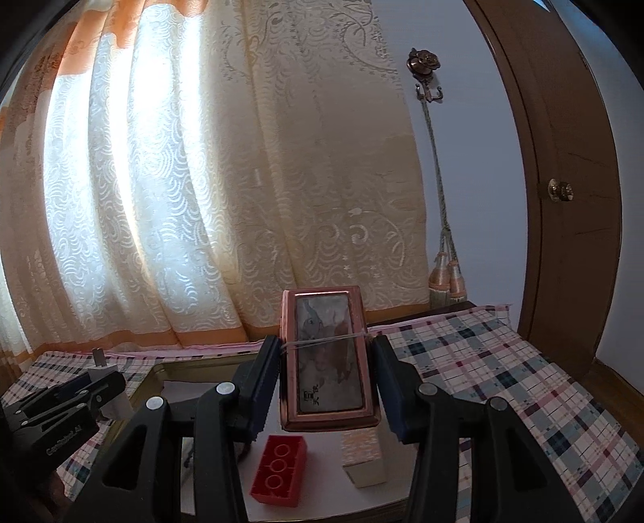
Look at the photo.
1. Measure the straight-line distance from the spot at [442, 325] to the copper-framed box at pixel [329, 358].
The copper-framed box at pixel [329, 358] lies at a distance from the spot at [442, 325] of about 30.2 centimeters.
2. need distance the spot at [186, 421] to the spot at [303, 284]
Measured in 3D, the distance from the spot at [186, 421] to the spot at [303, 284] is 30.9 centimeters.
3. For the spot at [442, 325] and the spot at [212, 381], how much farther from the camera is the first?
Taking the spot at [212, 381] as the reference, the spot at [442, 325] is farther away by 6.9 centimeters.
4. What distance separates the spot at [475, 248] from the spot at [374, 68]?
The direct distance between the spot at [475, 248] and the spot at [374, 68] works out to 37.6 centimeters.
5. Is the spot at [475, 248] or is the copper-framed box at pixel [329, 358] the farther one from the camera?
Of the spot at [475, 248] and the copper-framed box at pixel [329, 358], the one with the larger depth is the spot at [475, 248].
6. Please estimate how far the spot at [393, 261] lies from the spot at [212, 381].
A straight line from the spot at [393, 261] to the spot at [212, 381] would be 30.8 centimeters long.
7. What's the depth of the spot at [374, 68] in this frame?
The camera is separated from the spot at [374, 68] by 25.1 centimeters.
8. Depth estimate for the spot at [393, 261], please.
The depth of the spot at [393, 261] is 36.3 centimeters.
